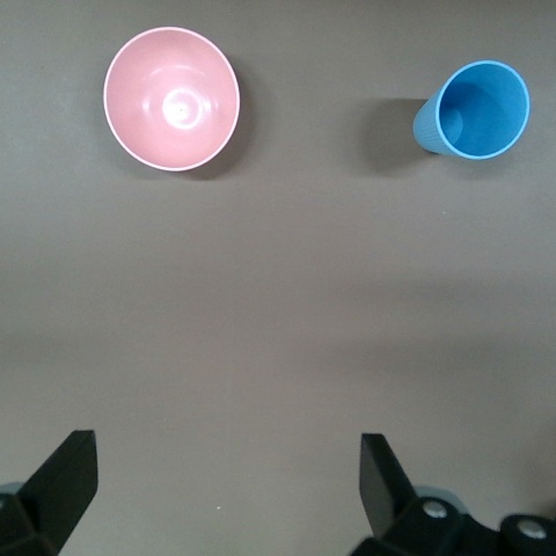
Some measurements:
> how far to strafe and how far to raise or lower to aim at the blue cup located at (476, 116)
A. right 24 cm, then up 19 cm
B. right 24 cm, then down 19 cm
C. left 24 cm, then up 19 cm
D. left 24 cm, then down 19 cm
A.
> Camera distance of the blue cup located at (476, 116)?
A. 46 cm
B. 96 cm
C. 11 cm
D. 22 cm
A.
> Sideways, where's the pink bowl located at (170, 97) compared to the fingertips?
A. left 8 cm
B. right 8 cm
A.
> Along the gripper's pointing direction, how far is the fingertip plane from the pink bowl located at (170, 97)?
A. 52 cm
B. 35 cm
B.
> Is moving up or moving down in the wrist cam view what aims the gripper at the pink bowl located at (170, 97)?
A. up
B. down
A.
